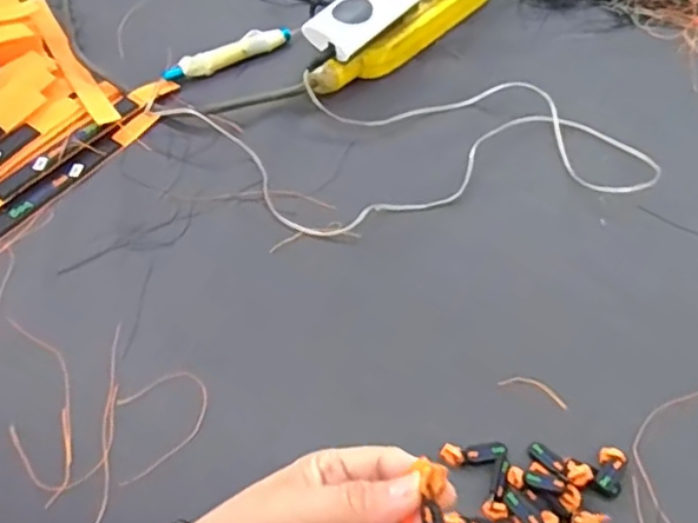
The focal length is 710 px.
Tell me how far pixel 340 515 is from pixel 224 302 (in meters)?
0.224

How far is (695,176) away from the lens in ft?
1.813

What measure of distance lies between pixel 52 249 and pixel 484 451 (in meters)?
0.337

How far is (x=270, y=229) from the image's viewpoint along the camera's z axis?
531 mm

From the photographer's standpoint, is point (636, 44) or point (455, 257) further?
point (636, 44)

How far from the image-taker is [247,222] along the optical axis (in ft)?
1.752

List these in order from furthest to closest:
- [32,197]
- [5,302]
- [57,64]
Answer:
[57,64], [32,197], [5,302]

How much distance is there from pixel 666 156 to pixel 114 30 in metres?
0.502

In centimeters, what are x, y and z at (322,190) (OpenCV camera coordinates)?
(-2.1, -5.5, 54.9)

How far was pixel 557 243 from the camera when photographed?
527 mm

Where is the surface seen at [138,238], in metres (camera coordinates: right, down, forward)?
(-0.157, -0.017, 0.524)

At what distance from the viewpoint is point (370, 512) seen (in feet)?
0.954

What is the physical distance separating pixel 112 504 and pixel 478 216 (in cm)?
31.9

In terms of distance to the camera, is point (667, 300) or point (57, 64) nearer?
point (667, 300)

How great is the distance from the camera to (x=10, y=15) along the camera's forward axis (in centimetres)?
61.4

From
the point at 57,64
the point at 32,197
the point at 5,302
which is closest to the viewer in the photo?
the point at 5,302

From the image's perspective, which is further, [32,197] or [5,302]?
[32,197]

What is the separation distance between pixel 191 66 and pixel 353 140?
0.549ft

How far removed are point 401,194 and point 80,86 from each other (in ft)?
0.988

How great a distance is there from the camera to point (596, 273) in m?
0.515

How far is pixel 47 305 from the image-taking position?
485 mm

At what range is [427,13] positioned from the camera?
24.67 inches

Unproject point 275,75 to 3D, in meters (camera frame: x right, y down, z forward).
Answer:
(-0.067, -0.170, 0.644)
